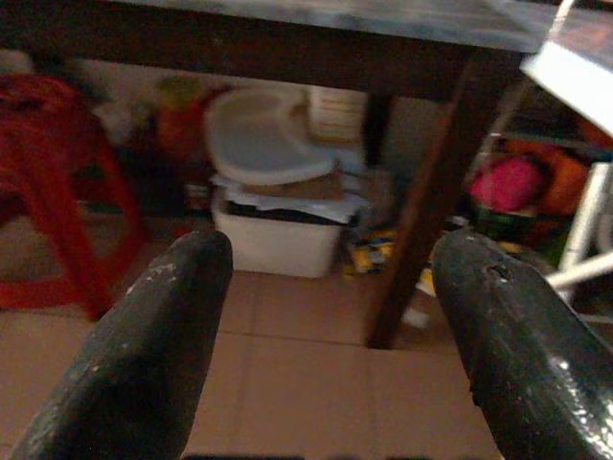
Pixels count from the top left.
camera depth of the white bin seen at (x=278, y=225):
87.6 centimeters
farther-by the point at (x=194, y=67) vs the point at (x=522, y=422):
41.7 centimeters
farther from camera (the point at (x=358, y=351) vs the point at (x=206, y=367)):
The point at (x=358, y=351)
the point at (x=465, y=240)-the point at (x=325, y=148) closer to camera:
The point at (x=465, y=240)
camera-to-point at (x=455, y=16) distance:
47.4 centimeters
